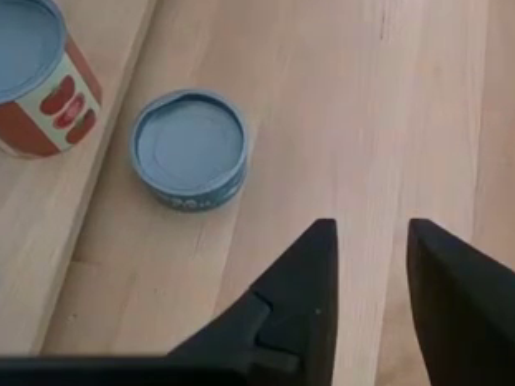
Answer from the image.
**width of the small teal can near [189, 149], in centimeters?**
Around 6.5cm across.

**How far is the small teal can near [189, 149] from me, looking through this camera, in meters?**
0.300m from the camera.

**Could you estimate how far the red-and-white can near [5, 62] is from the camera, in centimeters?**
The depth is 23.4cm.

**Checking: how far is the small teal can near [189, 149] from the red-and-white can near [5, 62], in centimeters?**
Best guess: 9.9cm.

